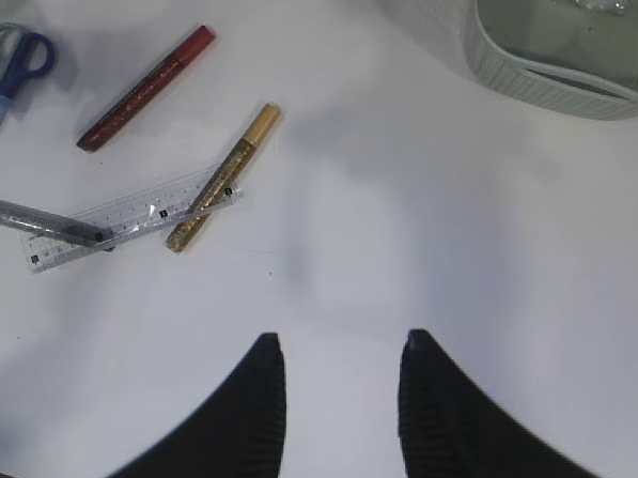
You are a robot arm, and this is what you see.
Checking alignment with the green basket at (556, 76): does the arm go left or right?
right
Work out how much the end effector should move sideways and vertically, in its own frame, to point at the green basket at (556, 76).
right 0.131 m; up 0.031 m
